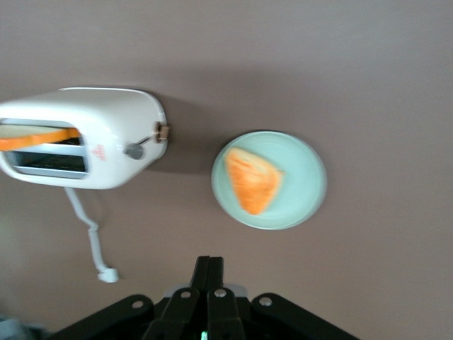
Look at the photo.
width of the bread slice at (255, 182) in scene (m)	0.11
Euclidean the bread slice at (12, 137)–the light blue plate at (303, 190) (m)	0.45
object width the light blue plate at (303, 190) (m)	0.21
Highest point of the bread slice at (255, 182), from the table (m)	0.05
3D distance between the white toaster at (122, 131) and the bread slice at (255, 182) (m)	0.23
